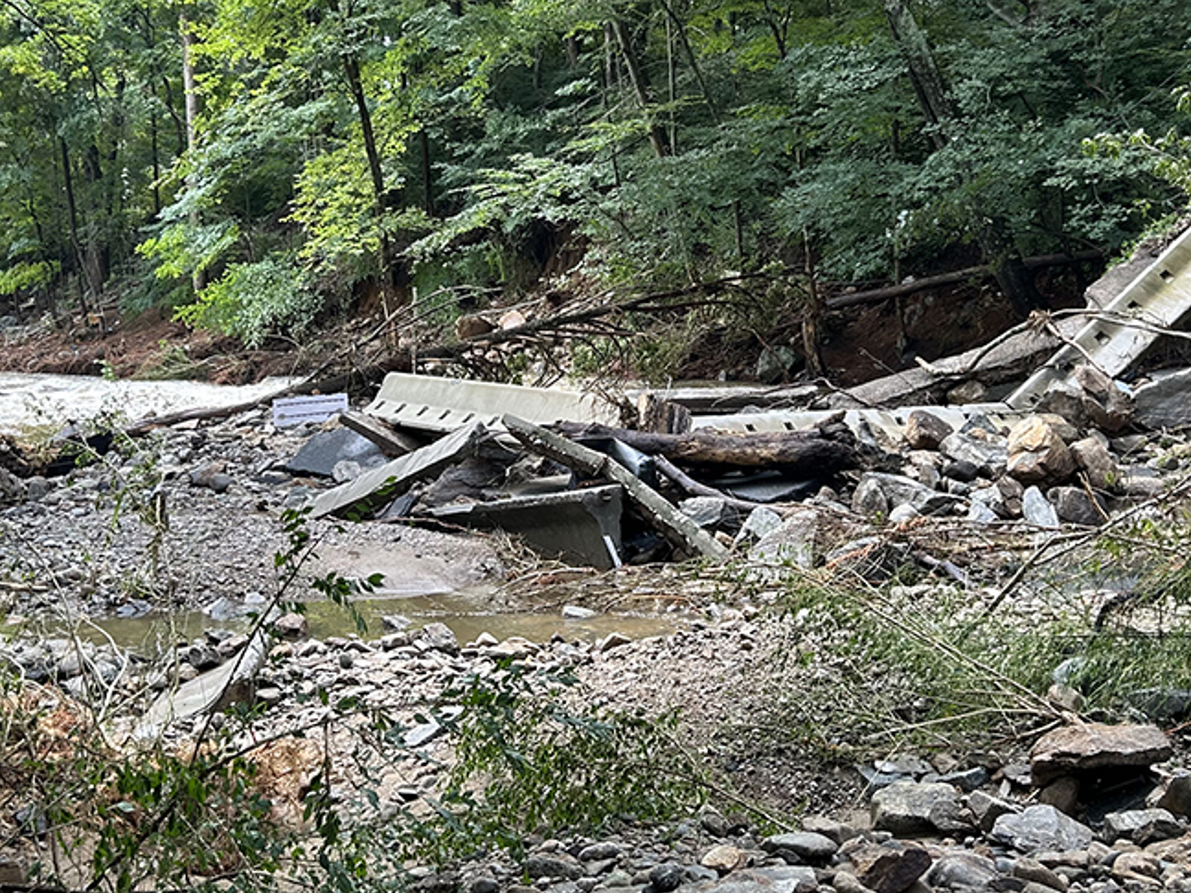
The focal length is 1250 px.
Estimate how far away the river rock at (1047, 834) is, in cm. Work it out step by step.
Endpoints: (996, 818), (1089, 844)
True span ~ 22.1 cm
Apparent span = sqrt((1089 - 996)**2 + (844 - 818)**2) = 97 px
Distance = focal length * true span / apparent span = 1250 * 22.1 / 97 = 284.8 cm
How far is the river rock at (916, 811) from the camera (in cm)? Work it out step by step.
Endpoints: (870, 813), (972, 813)
True span ~ 25.0 cm
Apparent span = 972 - 870 = 102 px
Distance = focal length * true span / apparent span = 1250 * 25.0 / 102 = 306.4 cm
